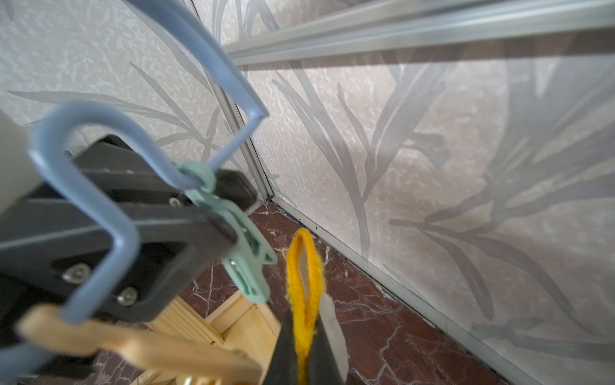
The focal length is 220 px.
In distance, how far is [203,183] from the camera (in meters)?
0.075

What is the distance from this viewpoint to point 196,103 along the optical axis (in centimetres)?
53.9

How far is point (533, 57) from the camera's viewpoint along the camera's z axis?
145 mm

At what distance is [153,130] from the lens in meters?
0.508

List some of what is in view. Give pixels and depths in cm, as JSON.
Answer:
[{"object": "mint clip", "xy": [246, 246], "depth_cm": 8.9}]

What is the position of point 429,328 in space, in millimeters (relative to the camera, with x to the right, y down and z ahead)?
(202, 197, 339)

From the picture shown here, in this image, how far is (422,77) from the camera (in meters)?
0.202

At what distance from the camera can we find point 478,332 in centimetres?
32.1

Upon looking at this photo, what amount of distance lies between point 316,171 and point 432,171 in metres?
0.231

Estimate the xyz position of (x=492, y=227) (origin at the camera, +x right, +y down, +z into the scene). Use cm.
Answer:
(20.3, 3.4, 22.8)

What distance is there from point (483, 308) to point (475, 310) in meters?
0.016

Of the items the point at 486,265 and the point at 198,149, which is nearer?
the point at 486,265

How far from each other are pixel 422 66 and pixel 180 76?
51.5 centimetres

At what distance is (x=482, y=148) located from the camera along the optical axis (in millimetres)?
197

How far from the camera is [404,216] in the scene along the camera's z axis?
32.0 centimetres

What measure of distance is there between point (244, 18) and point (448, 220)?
1.359ft

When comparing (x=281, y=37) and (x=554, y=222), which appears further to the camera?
(x=281, y=37)

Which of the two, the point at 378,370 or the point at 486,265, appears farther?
the point at 378,370
